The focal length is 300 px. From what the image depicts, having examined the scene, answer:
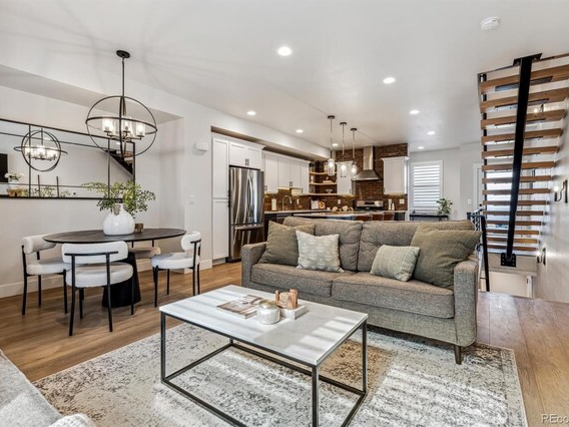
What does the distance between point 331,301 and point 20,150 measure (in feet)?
13.0

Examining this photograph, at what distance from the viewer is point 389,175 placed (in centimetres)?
825

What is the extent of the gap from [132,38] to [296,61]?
1.69m

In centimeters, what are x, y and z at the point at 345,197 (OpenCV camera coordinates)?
(182, -47, 910)

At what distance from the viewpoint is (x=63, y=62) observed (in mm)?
3368

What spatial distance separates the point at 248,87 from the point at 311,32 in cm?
152

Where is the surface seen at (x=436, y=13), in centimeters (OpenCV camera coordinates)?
(129, -170, 259)

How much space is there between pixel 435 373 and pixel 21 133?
15.9 ft

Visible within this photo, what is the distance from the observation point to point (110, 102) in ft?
13.4

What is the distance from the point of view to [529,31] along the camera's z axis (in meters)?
2.86

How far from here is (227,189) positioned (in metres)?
5.52

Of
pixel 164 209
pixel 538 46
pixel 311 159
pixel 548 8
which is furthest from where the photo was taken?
pixel 311 159

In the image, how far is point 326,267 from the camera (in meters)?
2.84

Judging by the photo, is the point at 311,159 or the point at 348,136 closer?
the point at 348,136

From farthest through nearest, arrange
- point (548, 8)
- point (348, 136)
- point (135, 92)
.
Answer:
point (348, 136) > point (135, 92) > point (548, 8)

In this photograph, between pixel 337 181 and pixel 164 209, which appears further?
pixel 337 181

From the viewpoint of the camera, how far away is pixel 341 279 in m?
2.52

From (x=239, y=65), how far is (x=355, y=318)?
3120 mm

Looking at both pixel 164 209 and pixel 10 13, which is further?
pixel 164 209

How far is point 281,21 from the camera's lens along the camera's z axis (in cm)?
271

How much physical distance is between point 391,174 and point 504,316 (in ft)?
19.1

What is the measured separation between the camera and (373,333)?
251 centimetres

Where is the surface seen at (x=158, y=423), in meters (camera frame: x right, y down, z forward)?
(-0.62, 1.03, 1.50)
